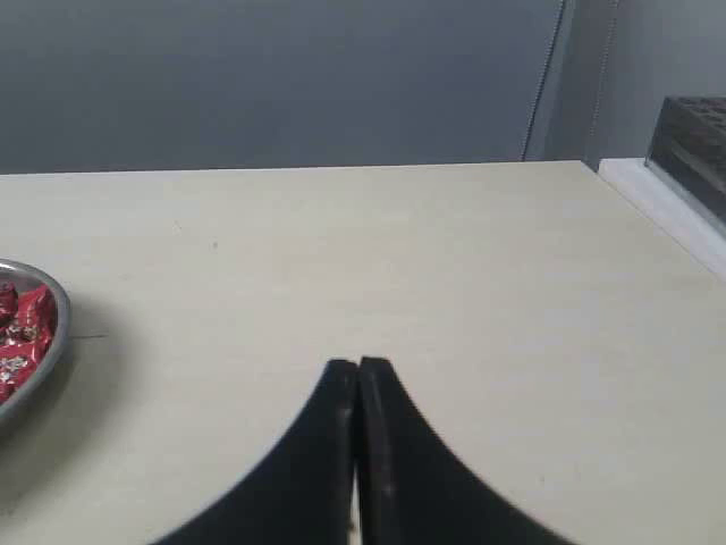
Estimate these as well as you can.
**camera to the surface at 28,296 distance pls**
From the viewpoint of this photo, the surface at 28,296 is 39.9 cm away.

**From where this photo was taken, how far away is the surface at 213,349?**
Seen from the camera, the surface at 213,349 lies at a depth of 40.4 cm.

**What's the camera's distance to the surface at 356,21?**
The distance between the lens and the surface at 356,21 is 83.7 cm.

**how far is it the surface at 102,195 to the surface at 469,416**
Taking depth into account, the surface at 102,195 and the surface at 469,416 are 45.2 cm apart.

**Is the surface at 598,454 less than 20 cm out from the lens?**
no

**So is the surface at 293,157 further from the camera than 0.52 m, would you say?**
yes

